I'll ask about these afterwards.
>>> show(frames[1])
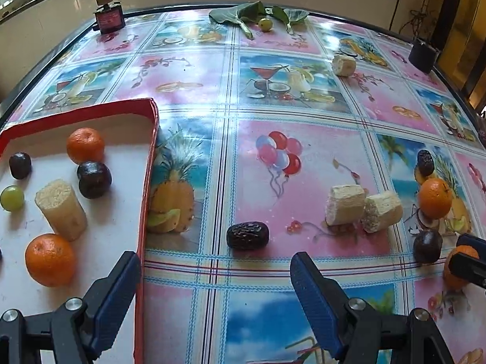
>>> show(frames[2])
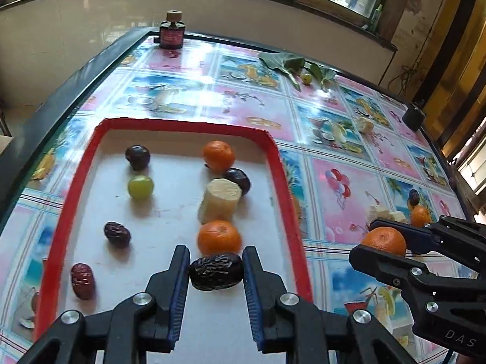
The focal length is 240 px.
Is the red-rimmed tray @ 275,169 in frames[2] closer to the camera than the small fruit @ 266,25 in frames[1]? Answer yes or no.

Yes.

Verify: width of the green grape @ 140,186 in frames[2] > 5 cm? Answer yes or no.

No.

